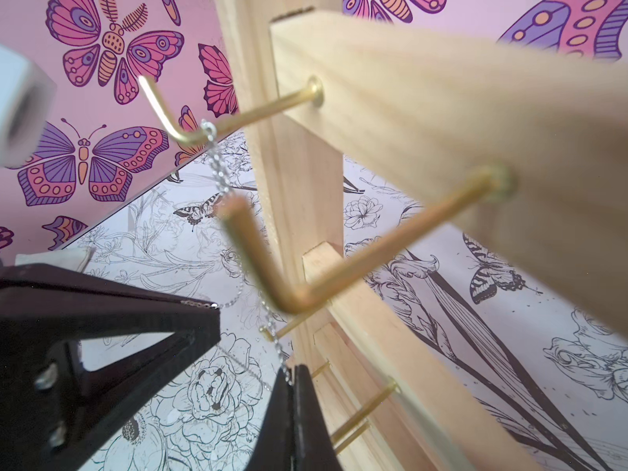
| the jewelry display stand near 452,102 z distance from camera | 1.8 inches |
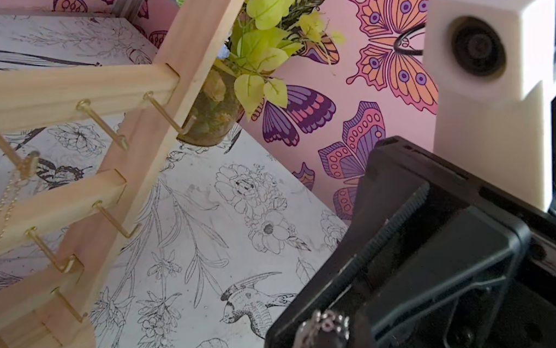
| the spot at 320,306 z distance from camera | 5.3 inches |
